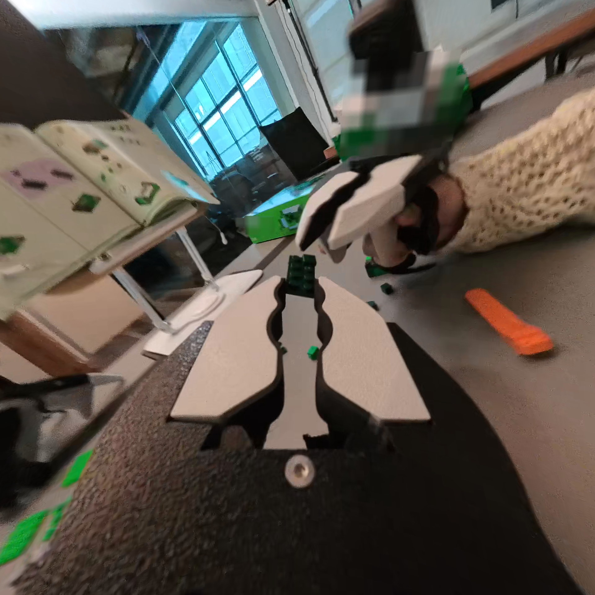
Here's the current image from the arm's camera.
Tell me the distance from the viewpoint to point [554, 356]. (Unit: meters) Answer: 0.149 meters.
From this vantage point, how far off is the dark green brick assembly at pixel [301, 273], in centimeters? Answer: 14.1 centimeters.
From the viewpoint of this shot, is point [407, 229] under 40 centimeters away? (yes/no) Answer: Yes.
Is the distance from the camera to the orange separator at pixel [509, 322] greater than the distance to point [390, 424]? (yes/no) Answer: Yes.
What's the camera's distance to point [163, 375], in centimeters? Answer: 7.3 centimeters.
